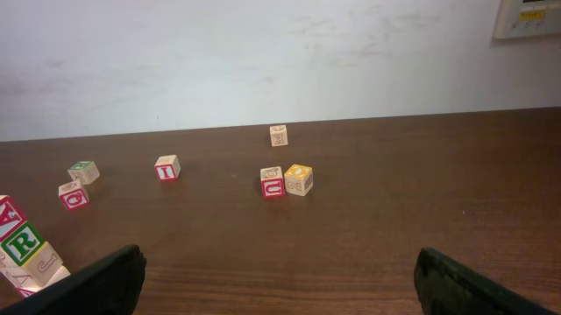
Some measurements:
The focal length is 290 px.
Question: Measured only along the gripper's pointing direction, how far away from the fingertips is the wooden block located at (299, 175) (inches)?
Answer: 10.8 inches.

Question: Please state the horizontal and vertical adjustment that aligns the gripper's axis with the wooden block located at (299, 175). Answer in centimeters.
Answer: Right 2.7 centimeters and down 11.5 centimeters.

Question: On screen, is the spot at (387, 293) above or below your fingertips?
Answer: Below.

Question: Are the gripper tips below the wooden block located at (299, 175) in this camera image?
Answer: Yes.

